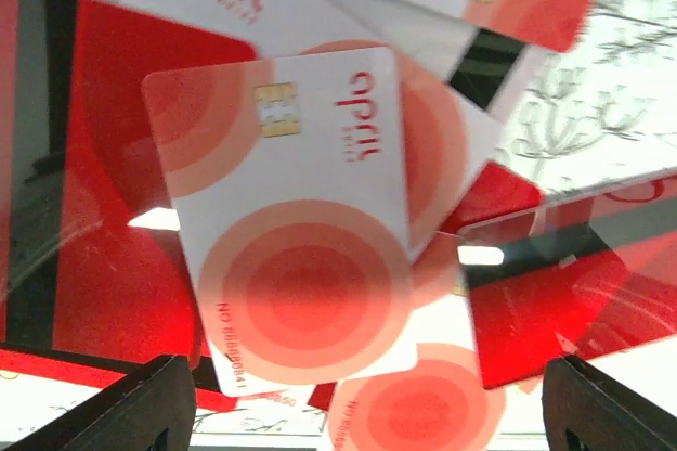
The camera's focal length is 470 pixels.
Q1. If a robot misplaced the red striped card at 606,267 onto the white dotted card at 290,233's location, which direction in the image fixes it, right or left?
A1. Right

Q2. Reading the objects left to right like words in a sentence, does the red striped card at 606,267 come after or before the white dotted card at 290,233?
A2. After

